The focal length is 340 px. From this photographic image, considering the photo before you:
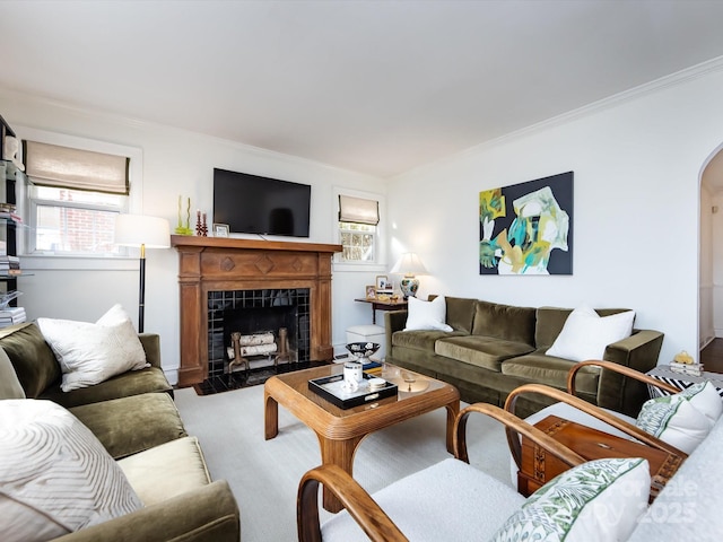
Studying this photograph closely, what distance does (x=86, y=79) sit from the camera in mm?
2572

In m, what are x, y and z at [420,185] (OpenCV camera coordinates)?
(0.82, -1.18, 4.66)

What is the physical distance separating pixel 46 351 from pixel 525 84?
3651 millimetres

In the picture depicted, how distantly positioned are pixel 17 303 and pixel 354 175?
3800 millimetres

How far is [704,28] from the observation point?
2021mm

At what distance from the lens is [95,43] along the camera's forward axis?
7.10ft

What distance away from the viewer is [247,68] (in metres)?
2.43

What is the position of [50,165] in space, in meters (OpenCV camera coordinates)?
(-2.69, -0.91, 2.90)

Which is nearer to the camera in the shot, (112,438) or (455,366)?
(112,438)

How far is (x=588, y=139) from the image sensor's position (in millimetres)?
3027

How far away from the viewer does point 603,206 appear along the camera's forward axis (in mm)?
2926

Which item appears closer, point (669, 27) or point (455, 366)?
point (669, 27)

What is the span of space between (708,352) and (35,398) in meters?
6.62

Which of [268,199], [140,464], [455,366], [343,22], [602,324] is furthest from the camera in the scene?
[268,199]

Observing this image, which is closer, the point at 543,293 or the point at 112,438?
the point at 112,438

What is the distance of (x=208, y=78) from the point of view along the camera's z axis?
8.39 ft

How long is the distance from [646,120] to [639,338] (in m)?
1.76

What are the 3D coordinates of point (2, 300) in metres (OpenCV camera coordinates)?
(-2.53, 0.21, 2.37)

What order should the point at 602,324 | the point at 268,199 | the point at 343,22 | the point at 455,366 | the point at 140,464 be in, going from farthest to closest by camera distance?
1. the point at 268,199
2. the point at 455,366
3. the point at 602,324
4. the point at 343,22
5. the point at 140,464

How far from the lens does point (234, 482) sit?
5.79 feet

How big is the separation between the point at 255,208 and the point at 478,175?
8.65 ft

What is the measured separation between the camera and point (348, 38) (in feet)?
6.96

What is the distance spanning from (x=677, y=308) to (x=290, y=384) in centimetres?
288
